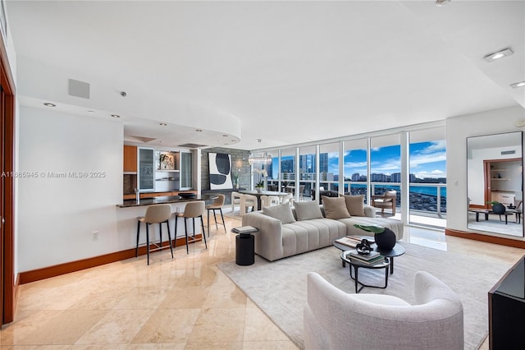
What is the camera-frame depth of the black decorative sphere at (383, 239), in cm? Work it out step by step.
Edge pixels: (385, 227), (385, 252)
True size parallel to the image plane ≈ 32.2 cm
Size in pixels = 252 − 227 = 25 px
Focal length ≈ 220 px
Distance from the camera = focal length × true size ÷ size in pixels = 220 × 32.2 ÷ 25 = 283.4 cm
